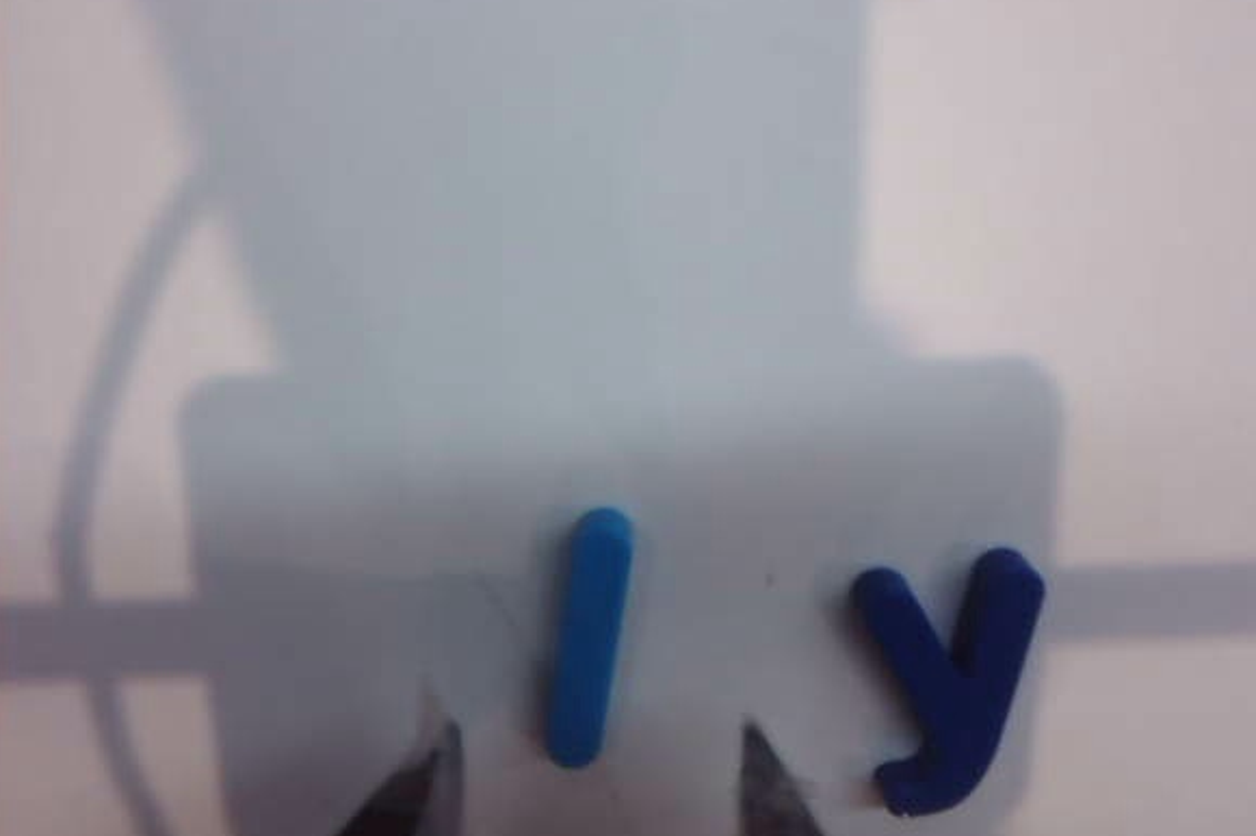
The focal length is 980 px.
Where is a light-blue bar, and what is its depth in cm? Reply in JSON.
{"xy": [585, 637], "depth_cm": 12.1}
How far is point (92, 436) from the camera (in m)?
0.12
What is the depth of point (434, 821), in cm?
8.5
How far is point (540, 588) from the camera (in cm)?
12.5
